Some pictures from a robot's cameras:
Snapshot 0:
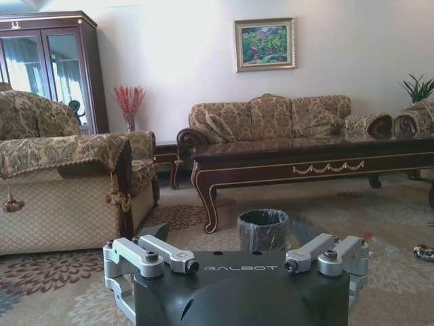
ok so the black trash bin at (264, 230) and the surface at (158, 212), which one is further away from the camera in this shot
The surface at (158, 212)
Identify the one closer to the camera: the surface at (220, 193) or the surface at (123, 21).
The surface at (220, 193)
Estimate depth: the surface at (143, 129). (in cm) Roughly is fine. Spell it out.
Three hundred sixty-two centimetres
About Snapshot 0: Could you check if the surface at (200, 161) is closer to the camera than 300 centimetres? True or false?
True
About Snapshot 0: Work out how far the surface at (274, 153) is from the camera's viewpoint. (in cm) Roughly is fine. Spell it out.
One hundred sixty-two centimetres
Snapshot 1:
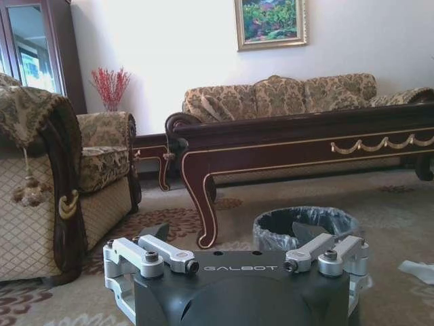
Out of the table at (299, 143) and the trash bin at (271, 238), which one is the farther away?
The table
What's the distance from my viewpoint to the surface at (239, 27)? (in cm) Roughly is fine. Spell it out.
Two hundred ninety-seven centimetres
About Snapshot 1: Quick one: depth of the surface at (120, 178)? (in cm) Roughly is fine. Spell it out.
One hundred fifty-two centimetres
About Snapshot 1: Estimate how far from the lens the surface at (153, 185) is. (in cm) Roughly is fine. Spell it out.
Two hundred seventy-two centimetres
